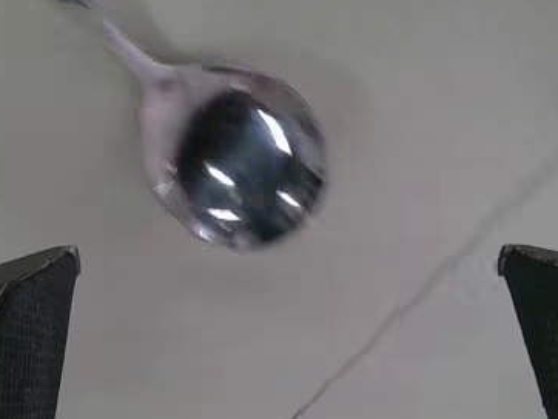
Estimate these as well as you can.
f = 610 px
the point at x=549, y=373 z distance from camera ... 9.5 cm.
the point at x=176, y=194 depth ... 15.1 cm.
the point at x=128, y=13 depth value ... 13.0 cm.
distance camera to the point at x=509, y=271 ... 10.7 cm.
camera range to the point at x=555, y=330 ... 9.4 cm.
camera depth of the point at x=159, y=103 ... 14.3 cm.
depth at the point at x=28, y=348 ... 7.5 cm.
